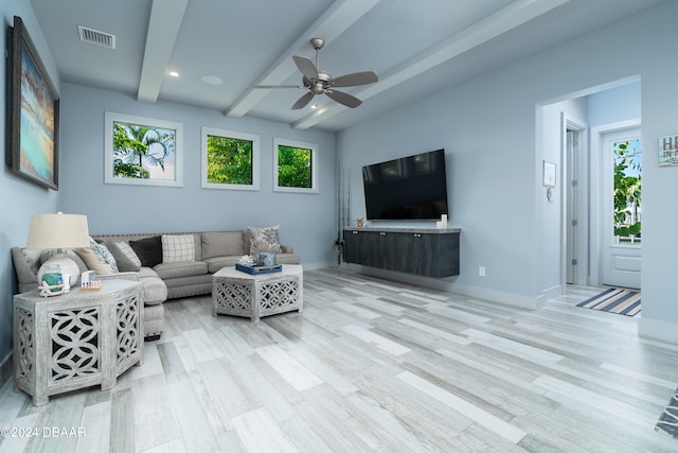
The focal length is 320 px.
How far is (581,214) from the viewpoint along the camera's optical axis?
498 centimetres

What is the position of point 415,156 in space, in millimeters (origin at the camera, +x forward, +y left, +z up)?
(4863, -1161, 1057)

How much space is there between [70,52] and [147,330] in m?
3.22

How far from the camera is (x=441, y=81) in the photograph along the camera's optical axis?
432 cm

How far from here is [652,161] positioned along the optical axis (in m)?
2.81

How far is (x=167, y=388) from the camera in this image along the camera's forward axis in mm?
1962

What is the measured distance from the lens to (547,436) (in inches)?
60.2

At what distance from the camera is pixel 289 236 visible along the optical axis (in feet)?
20.7

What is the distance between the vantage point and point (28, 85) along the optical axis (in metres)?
2.56

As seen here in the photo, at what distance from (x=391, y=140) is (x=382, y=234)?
1.70 m

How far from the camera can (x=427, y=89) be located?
4.62 meters

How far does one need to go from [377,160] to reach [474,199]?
2.07m

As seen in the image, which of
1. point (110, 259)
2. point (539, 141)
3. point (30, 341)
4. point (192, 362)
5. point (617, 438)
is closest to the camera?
point (617, 438)

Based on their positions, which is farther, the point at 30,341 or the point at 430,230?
the point at 430,230

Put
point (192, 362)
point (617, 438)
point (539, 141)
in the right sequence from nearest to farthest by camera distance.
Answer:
point (617, 438) → point (192, 362) → point (539, 141)

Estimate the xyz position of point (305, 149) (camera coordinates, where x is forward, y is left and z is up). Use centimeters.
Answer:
(662, 69, 159)

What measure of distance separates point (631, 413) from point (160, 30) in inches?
173

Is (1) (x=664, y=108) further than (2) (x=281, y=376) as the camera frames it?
Yes

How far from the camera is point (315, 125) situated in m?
6.39

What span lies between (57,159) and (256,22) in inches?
113

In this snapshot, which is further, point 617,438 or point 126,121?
point 126,121

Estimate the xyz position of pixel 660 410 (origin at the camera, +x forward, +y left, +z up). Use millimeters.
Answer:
(1732, -1731, -987)

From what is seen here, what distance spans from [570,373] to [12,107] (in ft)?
13.9
